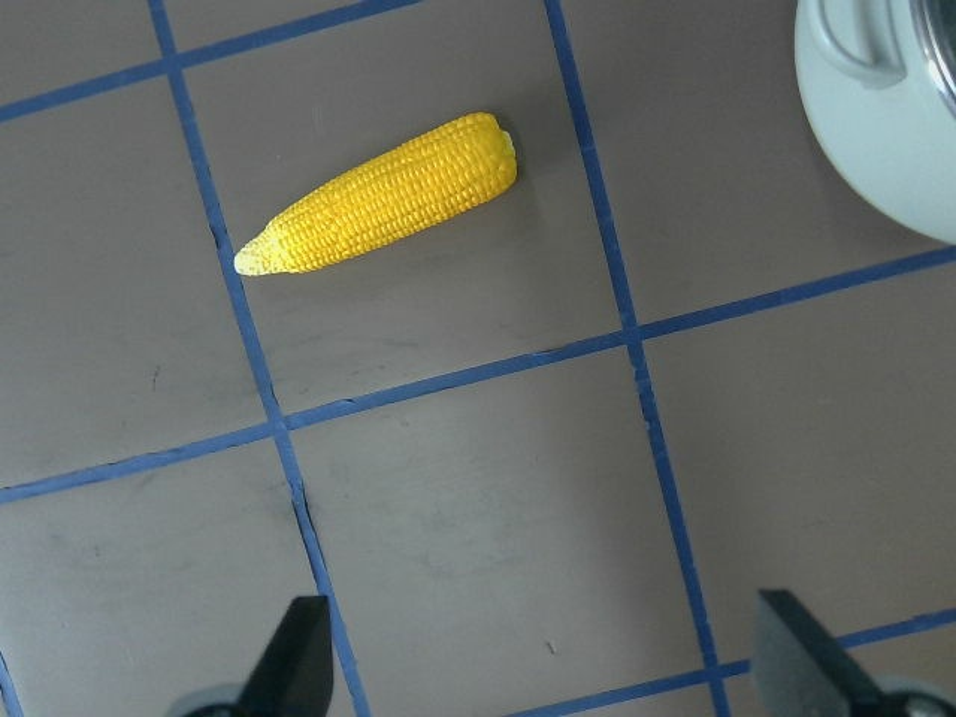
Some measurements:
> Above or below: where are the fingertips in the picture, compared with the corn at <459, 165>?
below
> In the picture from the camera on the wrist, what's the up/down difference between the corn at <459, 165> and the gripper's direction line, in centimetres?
up by 14.3 centimetres
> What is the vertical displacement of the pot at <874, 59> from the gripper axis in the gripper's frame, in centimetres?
up by 17.9 centimetres
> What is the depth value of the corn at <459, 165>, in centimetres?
around 38.9 centimetres
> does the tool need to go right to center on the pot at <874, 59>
yep
